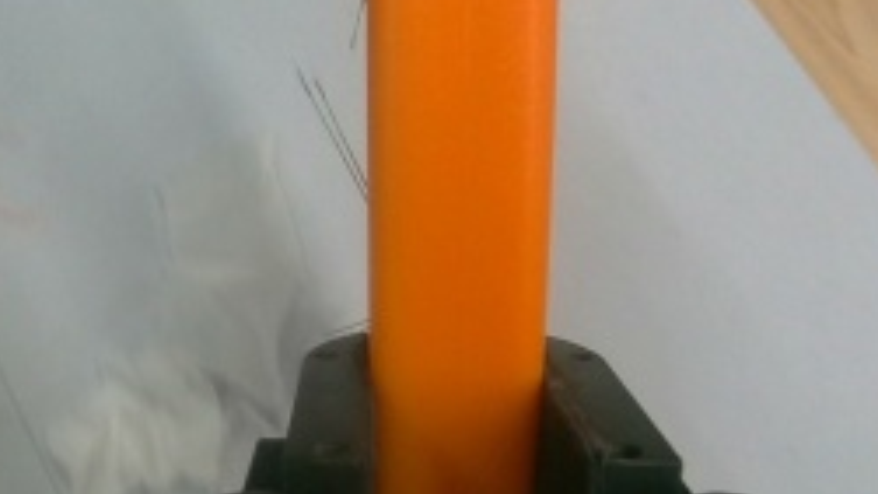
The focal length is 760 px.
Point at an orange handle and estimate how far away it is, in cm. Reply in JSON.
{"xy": [459, 33], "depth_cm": 8.2}
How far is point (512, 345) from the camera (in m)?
0.090
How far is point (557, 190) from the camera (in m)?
0.257
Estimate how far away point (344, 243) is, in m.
0.236
